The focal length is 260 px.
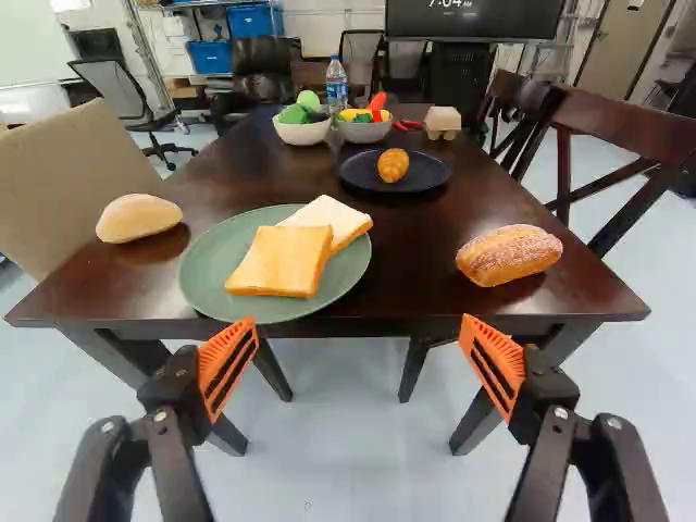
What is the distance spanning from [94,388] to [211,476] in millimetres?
584

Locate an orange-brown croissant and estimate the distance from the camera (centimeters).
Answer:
(393,165), 53.1 centimeters

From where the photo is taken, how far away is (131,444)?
100 mm

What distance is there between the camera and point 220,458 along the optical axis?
2.450 ft

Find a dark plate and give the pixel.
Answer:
(360, 172)

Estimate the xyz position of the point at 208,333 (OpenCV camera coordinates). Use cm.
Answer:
(-17.2, 7.0, 29.6)

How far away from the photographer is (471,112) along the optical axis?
2959 millimetres

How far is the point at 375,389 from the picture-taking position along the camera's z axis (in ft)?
2.918

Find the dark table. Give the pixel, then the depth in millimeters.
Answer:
(419, 245), 388 millimeters

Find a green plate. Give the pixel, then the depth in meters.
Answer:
[208,272], 0.325 meters

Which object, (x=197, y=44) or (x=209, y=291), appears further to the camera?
(x=197, y=44)

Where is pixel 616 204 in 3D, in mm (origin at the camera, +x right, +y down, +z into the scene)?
(1850, -483, 1813)

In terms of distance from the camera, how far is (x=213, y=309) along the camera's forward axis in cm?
27.9

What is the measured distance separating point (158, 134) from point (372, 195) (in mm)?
4109

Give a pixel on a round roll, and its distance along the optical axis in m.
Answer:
(139, 216), 0.368 m

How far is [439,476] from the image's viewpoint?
2.344 feet

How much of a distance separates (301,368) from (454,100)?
3269mm

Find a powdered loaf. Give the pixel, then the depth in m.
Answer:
(509, 256), 0.300 m

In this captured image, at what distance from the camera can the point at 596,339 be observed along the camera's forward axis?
1027mm

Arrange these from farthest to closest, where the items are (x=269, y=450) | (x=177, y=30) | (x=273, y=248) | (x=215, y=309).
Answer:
(x=177, y=30)
(x=269, y=450)
(x=273, y=248)
(x=215, y=309)

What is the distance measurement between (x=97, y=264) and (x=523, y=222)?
651mm

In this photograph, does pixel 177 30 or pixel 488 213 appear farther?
pixel 177 30

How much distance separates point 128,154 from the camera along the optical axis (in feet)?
2.426
